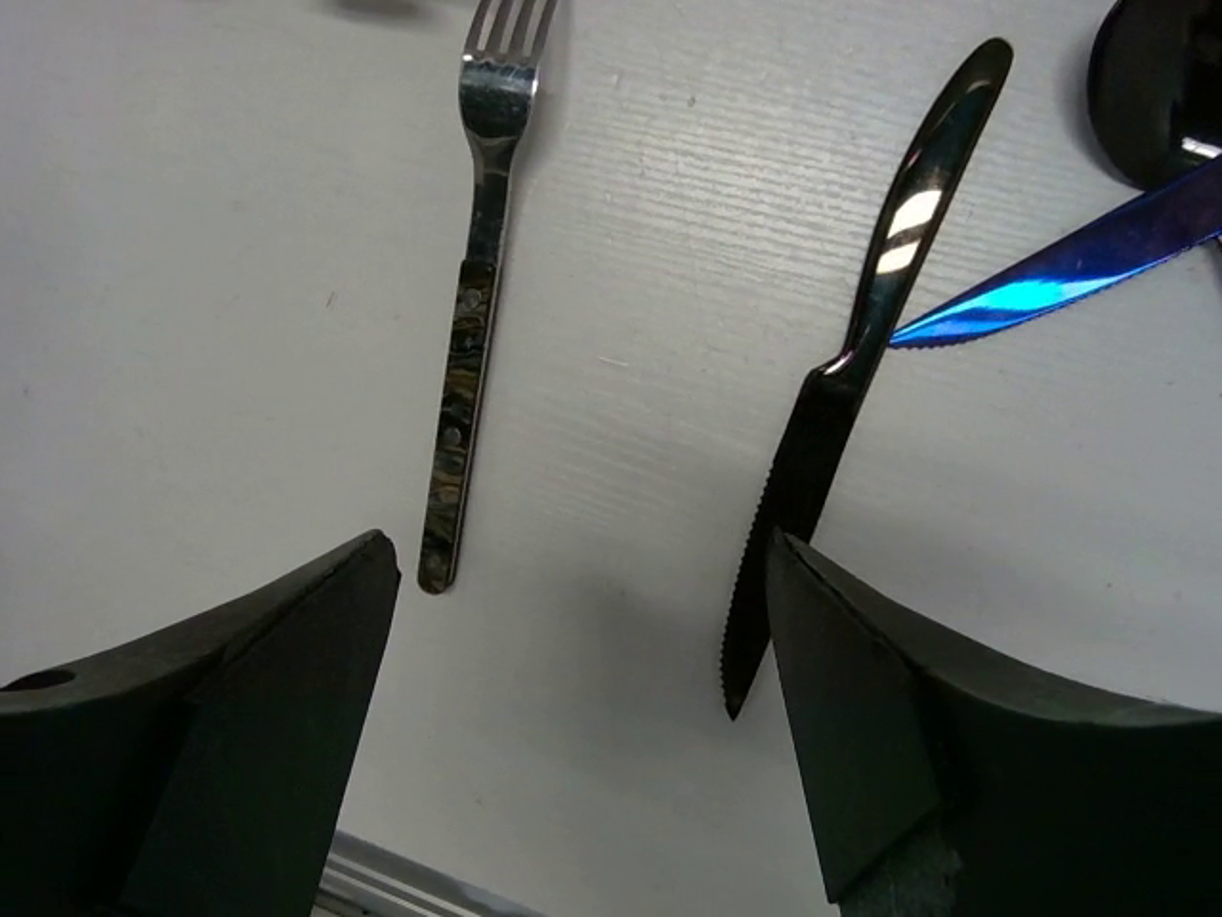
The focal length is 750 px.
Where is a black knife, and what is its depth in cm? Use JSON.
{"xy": [936, 161], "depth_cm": 21.4}
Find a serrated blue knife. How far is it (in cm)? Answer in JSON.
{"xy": [1169, 220], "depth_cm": 20.2}
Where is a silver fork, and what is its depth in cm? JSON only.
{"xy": [506, 37], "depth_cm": 22.2}
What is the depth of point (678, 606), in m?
0.253
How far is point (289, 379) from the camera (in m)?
0.271
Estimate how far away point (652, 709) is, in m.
0.261
